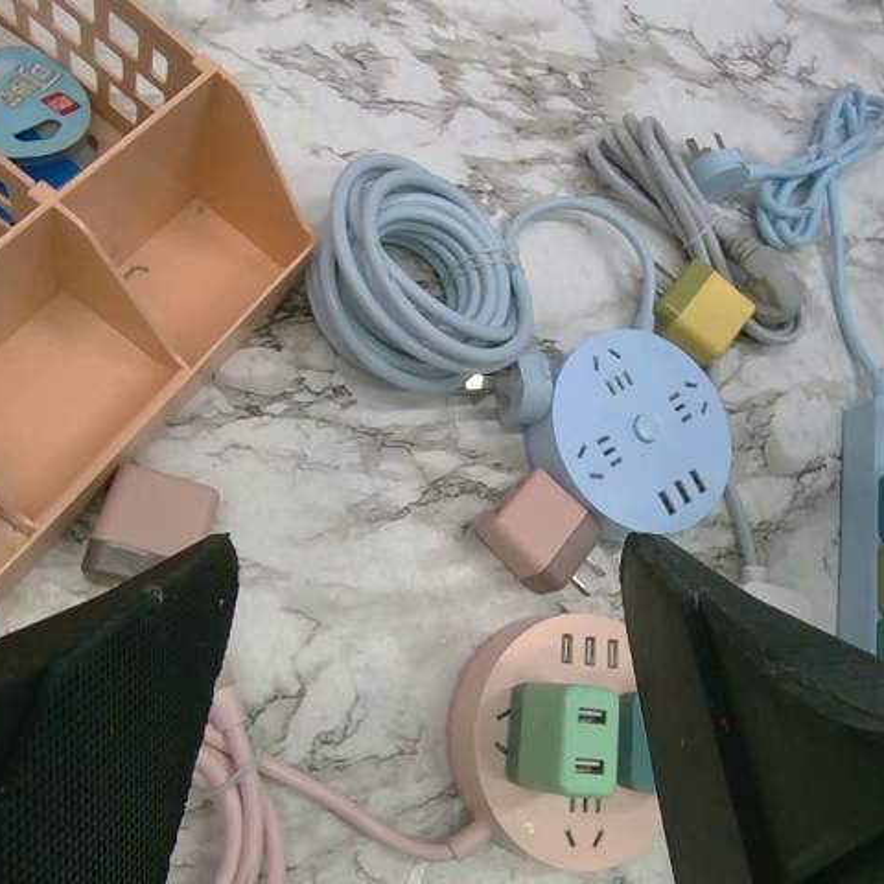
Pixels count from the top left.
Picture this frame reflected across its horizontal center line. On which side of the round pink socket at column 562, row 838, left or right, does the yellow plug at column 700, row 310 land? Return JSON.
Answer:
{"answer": "right"}
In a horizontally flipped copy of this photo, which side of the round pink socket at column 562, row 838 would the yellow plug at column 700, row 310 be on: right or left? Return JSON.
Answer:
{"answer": "left"}
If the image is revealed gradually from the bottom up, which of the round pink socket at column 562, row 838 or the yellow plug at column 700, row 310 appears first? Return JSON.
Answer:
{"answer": "the round pink socket"}
